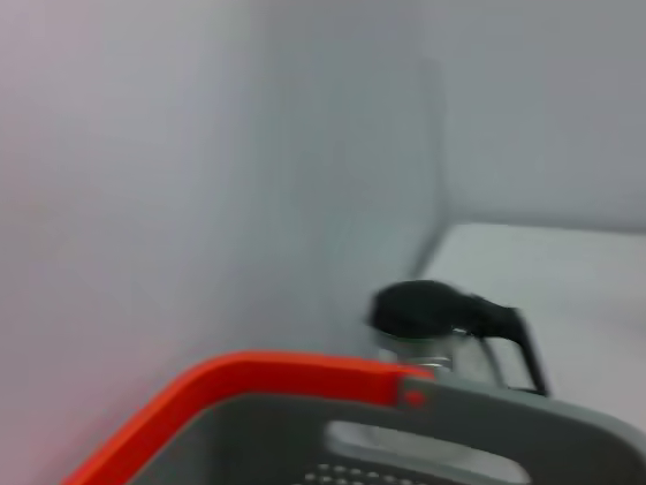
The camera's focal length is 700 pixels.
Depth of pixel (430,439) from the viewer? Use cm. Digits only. 40
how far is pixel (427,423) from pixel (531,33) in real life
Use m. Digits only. 0.56
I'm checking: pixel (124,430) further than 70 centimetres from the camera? No.
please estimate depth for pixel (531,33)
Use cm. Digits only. 79
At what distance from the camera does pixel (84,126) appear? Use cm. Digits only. 33
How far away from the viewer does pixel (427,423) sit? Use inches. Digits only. 14
